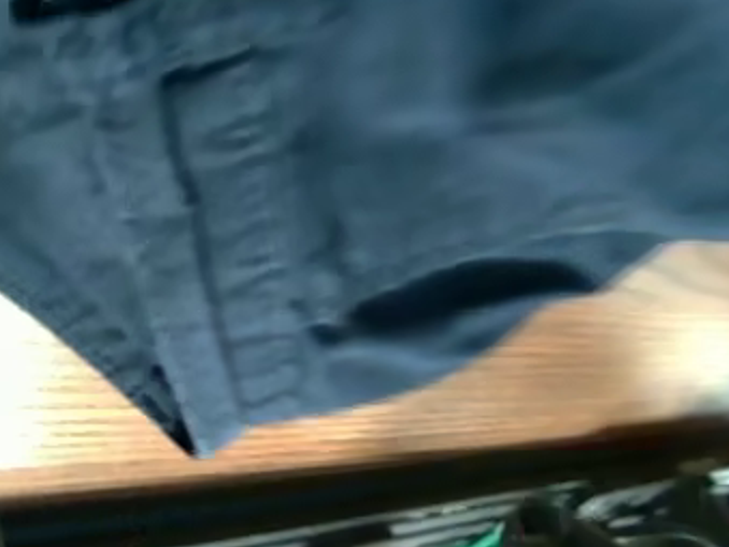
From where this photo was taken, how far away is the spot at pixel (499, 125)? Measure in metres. 0.146 m.
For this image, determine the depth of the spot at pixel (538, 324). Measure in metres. 0.241 m.
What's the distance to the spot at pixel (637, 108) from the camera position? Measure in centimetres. 15.9 cm.
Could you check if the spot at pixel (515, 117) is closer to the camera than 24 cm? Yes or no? Yes.
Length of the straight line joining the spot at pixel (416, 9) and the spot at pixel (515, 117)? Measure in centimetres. 3.8 cm.
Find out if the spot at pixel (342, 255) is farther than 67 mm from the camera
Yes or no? Yes.
